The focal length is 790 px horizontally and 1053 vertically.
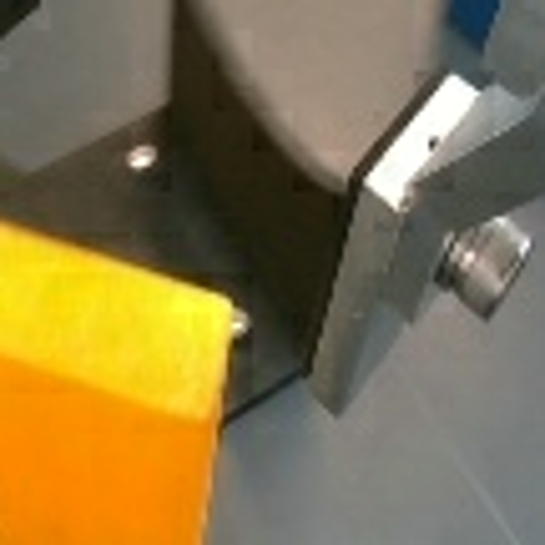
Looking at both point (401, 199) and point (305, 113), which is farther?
point (305, 113)

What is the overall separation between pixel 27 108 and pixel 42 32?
42 millimetres

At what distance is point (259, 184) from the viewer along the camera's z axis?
313 mm

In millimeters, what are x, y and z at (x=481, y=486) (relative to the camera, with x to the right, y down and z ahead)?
(75, 59, 305)

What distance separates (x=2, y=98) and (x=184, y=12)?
10.2 cm

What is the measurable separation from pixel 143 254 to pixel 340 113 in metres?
0.118

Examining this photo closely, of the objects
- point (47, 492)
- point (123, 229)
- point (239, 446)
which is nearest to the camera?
point (47, 492)

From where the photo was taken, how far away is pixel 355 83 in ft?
1.314

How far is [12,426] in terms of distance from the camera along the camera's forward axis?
14.7 centimetres

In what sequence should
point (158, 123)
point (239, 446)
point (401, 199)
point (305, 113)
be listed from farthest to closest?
point (305, 113) → point (158, 123) → point (239, 446) → point (401, 199)

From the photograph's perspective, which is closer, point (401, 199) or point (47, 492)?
point (401, 199)

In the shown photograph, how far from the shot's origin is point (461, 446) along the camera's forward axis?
1.025 ft

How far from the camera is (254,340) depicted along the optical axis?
0.313 metres

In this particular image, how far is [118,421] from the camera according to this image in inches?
5.41

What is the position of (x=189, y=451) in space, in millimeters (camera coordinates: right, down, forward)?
(-15, 24, 139)

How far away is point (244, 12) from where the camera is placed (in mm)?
416

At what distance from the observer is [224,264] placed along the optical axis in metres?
0.329

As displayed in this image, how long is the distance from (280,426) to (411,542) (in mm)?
55

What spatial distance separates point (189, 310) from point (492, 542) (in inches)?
7.56

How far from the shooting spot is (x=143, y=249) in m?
0.326

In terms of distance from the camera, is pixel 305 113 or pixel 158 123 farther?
pixel 305 113

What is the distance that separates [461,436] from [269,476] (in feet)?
0.245

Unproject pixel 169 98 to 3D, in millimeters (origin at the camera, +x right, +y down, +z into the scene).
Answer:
(-47, -60, 359)
